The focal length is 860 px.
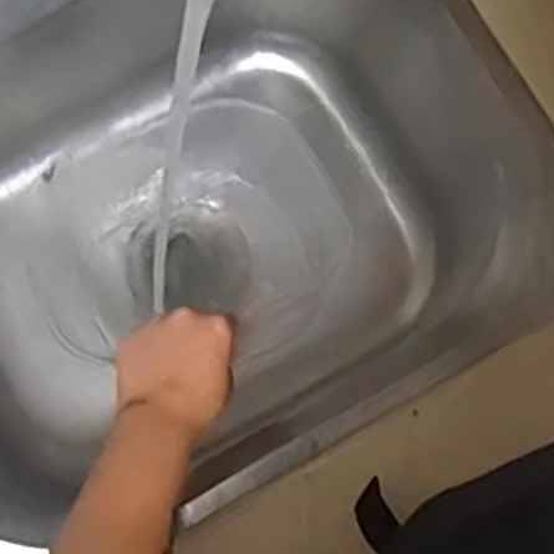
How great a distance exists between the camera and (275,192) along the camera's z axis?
771 mm

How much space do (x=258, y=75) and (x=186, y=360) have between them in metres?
0.345

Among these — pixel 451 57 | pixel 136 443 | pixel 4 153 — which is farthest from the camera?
pixel 4 153

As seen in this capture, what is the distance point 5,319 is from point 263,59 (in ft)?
1.090

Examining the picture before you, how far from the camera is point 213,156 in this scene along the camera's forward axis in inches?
31.64

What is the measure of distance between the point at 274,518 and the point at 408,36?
15.09 inches

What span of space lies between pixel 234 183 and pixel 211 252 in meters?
0.072

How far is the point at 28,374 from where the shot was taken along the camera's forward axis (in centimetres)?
73.7

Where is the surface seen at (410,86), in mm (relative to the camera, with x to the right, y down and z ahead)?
(106, -152, 692)

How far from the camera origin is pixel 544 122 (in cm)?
59.6

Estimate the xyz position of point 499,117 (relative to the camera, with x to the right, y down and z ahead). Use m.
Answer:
(0.154, -0.111, 0.608)

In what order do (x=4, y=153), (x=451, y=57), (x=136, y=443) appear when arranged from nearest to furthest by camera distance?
(x=136, y=443)
(x=451, y=57)
(x=4, y=153)

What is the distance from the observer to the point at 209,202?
79.8 centimetres

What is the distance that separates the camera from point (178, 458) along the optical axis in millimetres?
495

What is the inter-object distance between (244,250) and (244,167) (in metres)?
0.078

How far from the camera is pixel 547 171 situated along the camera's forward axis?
0.593 m

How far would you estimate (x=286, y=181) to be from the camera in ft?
2.524

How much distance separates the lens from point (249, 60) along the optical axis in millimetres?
796

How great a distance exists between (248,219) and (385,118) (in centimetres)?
14.9

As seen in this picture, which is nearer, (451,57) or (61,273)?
(451,57)

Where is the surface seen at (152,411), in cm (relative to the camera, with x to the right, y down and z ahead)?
(-7.5, 8.1, 51.0)

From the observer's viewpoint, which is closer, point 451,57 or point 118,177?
point 451,57
